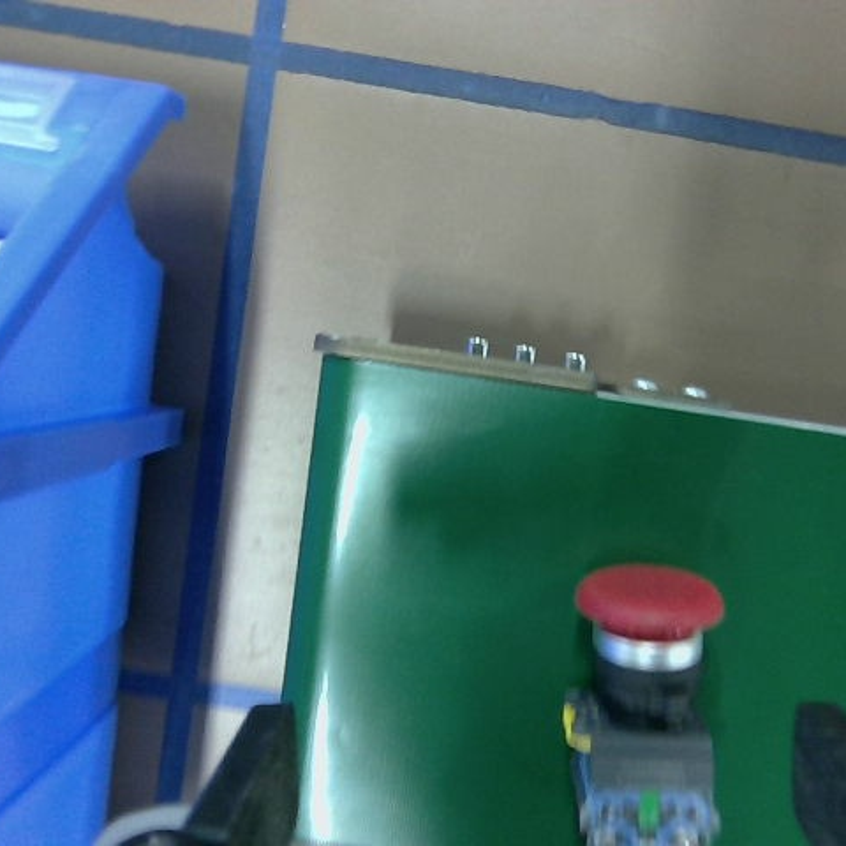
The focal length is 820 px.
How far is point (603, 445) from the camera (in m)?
0.235
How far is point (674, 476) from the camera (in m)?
0.236
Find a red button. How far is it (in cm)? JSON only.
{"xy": [638, 600], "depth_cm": 23.3}
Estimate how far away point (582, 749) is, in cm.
23.7
